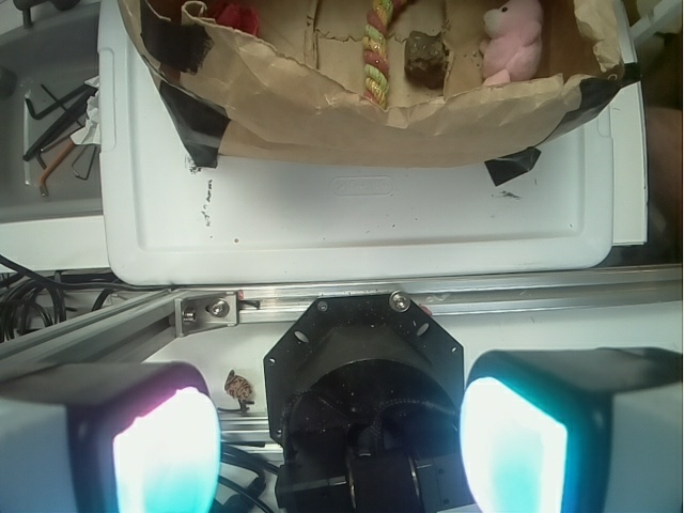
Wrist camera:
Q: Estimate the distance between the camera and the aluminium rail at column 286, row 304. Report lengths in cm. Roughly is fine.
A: 30 cm
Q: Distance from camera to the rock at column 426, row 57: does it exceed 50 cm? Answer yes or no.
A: No
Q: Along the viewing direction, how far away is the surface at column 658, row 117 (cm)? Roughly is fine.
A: 29 cm
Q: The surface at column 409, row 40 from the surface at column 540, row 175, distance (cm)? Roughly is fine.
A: 15 cm
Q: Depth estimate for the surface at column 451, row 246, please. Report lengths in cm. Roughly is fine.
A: 29 cm
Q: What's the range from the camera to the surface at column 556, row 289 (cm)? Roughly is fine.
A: 29 cm
